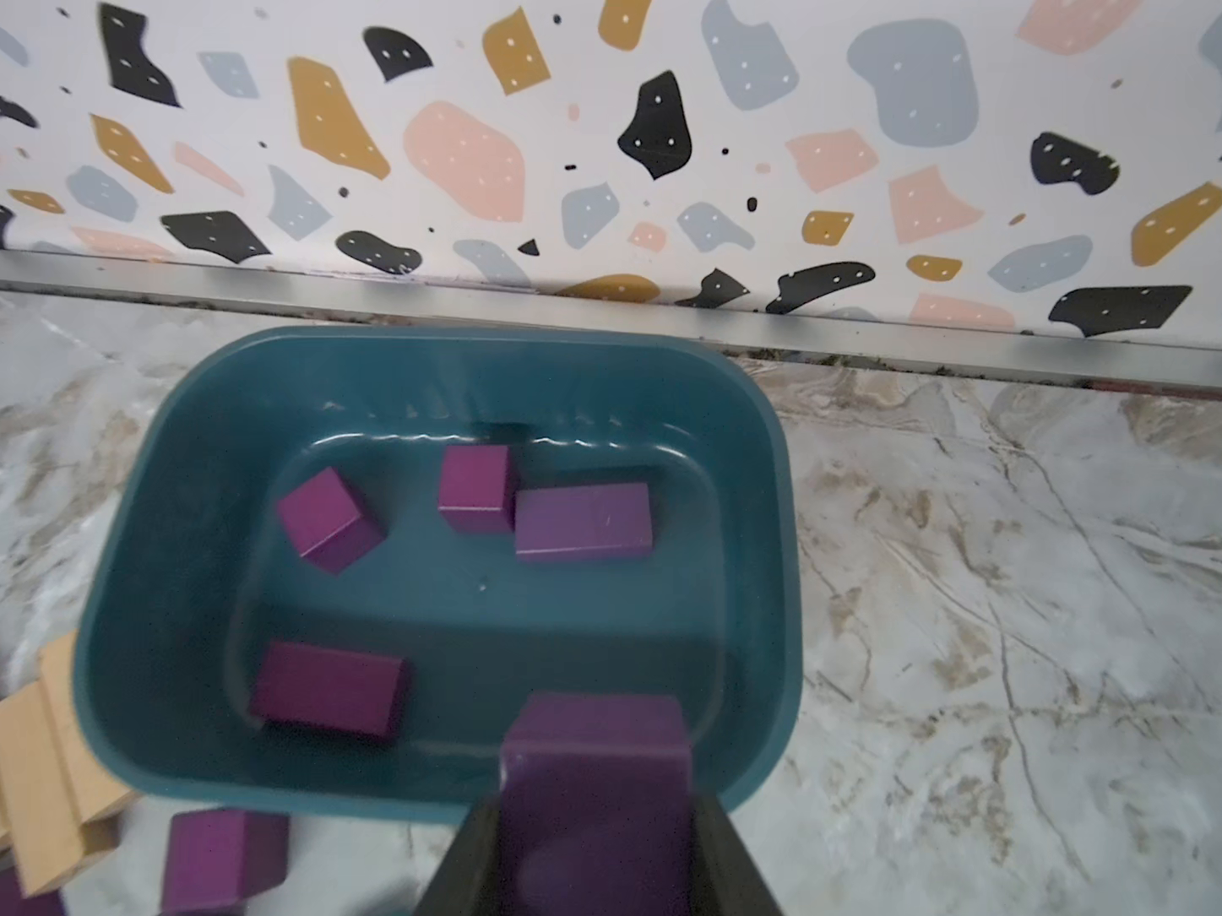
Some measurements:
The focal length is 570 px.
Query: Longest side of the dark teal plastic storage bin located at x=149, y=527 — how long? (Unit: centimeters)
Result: 24.4
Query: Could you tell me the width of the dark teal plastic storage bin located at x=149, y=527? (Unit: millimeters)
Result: 165
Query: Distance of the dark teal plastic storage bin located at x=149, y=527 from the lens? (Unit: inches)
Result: 8.5
